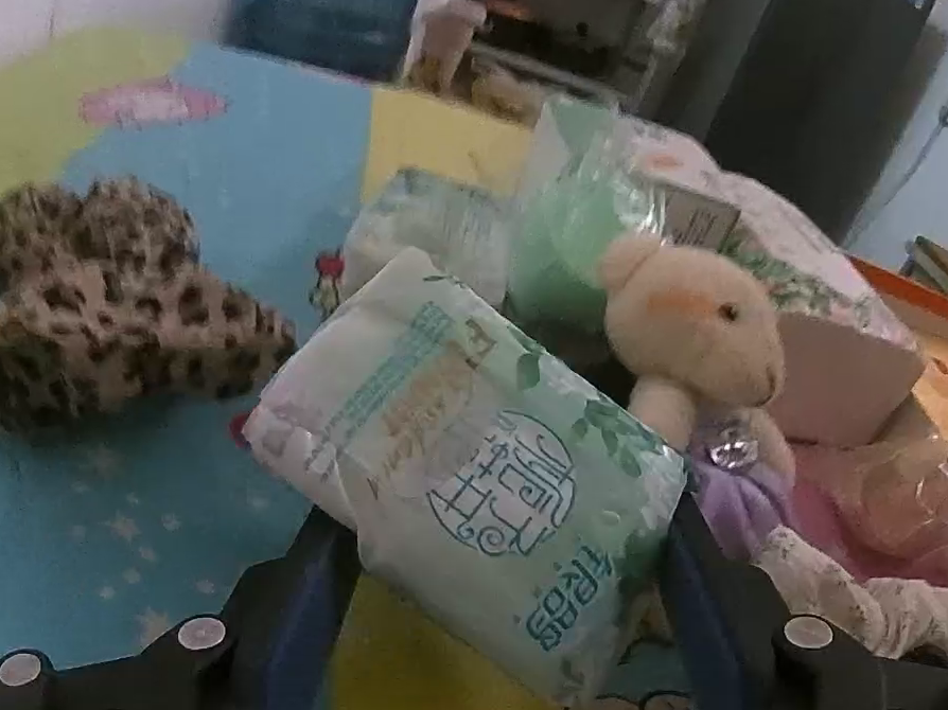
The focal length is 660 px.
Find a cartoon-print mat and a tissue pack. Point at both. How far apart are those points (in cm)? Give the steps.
Cartoon-print mat: at (27, 565), depth ≈ 10.2 cm
Tissue pack: at (483, 469), depth ≈ 10.6 cm
Difference across the image ≈ 9.9 cm
Depth difference = 10.6 − 10.2 = 0.4 cm
Total distance = √(difference across the image² + depth difference²) = √(9.9² + 0.4²) = 9.9 cm
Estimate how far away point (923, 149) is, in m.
1.865
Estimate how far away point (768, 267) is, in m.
0.218
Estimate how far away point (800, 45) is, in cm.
173.3
